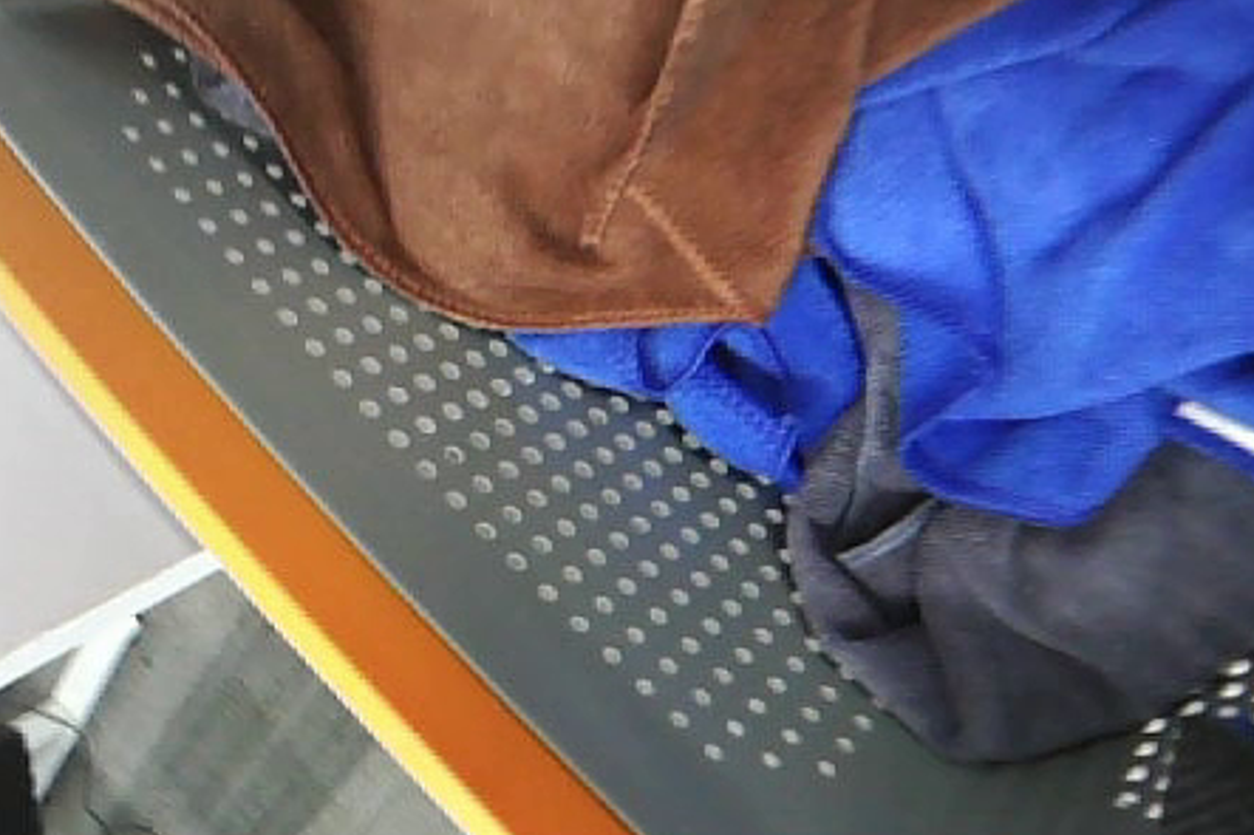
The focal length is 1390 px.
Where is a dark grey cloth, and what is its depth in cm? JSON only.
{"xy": [1031, 632], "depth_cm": 32.6}
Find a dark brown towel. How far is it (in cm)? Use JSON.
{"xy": [553, 66], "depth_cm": 31.5}
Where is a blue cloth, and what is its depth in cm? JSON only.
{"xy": [1116, 233], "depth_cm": 28.4}
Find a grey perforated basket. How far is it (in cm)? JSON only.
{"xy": [553, 547], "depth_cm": 32.9}
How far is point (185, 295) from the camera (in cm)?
32.4
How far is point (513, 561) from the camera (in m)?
0.32
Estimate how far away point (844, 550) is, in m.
0.35
